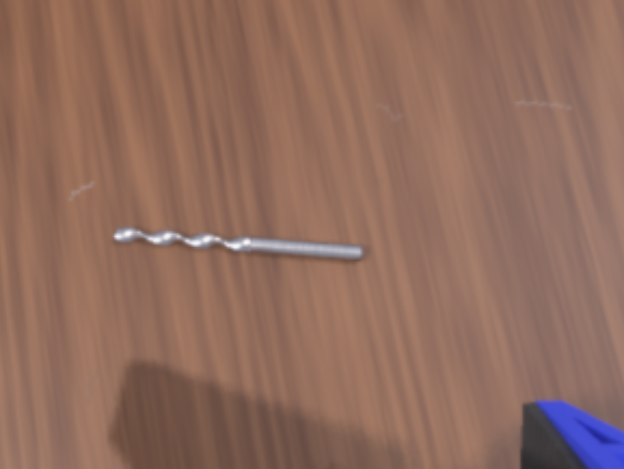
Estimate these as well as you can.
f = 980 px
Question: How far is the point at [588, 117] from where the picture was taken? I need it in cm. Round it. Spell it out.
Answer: Twenty-three centimetres.

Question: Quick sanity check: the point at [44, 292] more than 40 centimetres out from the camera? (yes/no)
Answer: No.

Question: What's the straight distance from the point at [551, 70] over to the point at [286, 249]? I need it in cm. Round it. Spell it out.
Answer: Seven centimetres.

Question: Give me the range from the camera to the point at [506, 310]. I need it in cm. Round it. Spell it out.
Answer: Twenty-two centimetres.

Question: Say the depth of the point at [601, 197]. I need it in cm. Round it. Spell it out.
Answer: Twenty-three centimetres.

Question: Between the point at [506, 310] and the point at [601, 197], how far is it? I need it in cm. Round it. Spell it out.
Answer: Three centimetres.

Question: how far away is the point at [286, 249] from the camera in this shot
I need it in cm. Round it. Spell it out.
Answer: Twenty-two centimetres.

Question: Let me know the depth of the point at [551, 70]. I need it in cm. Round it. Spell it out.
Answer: Twenty-three centimetres.

